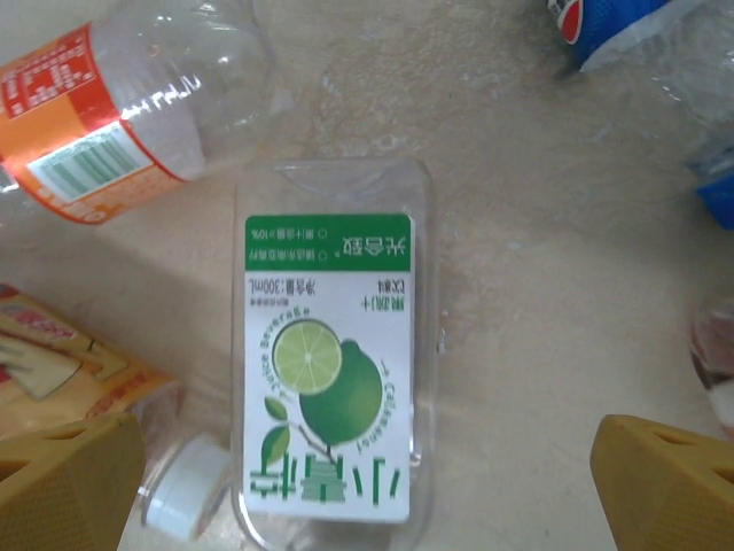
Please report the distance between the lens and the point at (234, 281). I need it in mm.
148 millimeters
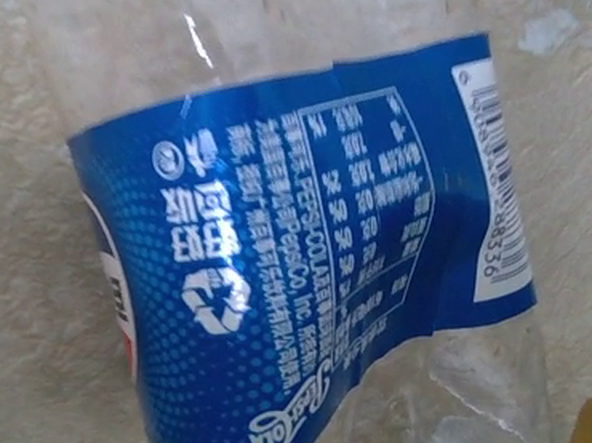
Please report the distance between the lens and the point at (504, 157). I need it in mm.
88 millimeters
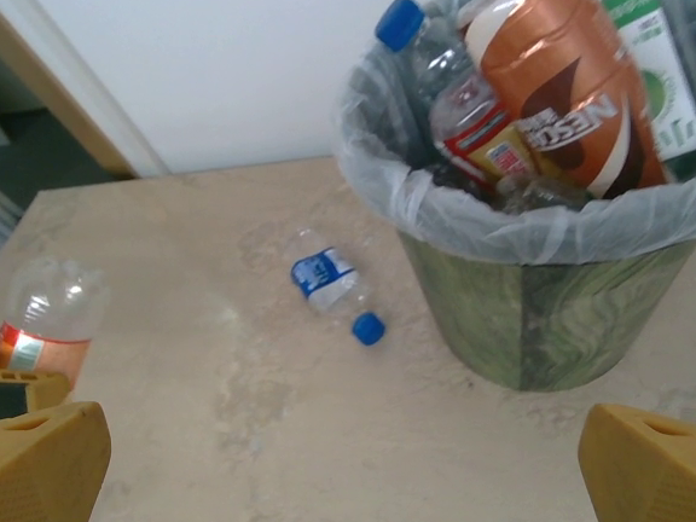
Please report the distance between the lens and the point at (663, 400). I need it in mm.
393 millimeters
